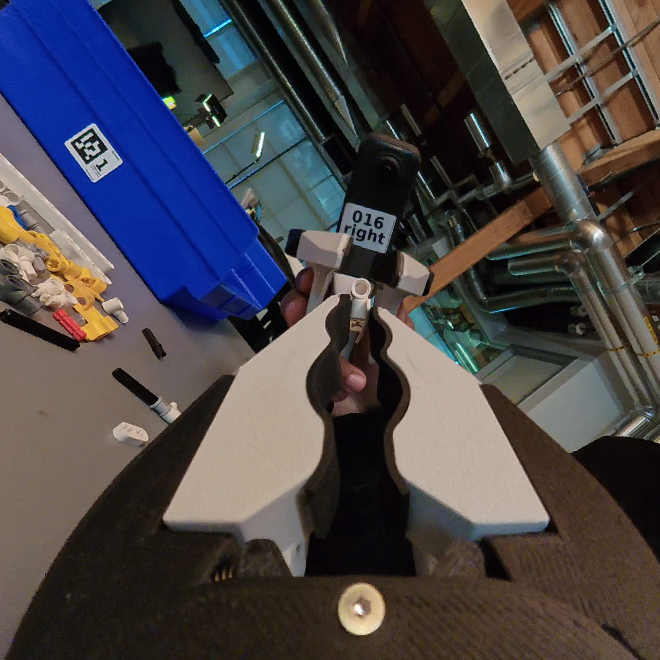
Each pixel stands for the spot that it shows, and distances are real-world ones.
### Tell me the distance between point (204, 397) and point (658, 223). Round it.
3.8 m

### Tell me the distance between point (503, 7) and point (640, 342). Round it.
2.2 m

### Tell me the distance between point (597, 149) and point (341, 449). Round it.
3.7 m

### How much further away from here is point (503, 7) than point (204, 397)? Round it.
2.2 m

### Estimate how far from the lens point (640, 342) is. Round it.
2.4 m

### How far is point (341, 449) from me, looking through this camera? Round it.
0.3 m

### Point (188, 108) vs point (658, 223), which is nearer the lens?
point (658, 223)

